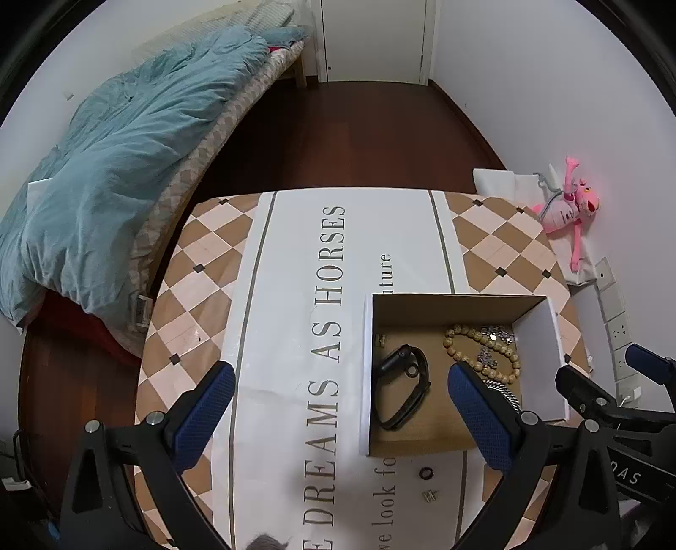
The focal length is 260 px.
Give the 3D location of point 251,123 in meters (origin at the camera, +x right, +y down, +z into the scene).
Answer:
(-0.565, -1.049, 1.360)

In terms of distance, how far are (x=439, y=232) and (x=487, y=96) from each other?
1303 mm

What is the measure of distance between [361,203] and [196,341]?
27.1 centimetres

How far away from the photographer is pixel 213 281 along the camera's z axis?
0.957 ft

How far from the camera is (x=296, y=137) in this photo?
1.223m

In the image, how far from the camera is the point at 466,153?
3.751ft

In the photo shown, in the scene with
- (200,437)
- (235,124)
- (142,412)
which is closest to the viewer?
(200,437)

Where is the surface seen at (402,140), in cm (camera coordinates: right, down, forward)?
(33.0, -77.4, 118.7)

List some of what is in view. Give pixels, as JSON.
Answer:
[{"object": "small ring", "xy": [426, 473]}]

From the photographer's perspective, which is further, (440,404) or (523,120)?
(523,120)

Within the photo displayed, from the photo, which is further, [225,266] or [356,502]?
[225,266]

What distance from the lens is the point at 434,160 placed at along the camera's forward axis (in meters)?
1.100

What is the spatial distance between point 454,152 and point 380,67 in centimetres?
120.7

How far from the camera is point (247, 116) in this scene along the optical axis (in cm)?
142.1

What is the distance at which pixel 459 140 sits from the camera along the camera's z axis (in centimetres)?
120.4

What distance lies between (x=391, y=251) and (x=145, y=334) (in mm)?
416

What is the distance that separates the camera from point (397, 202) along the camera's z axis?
340mm

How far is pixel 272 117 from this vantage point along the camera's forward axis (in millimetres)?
1381
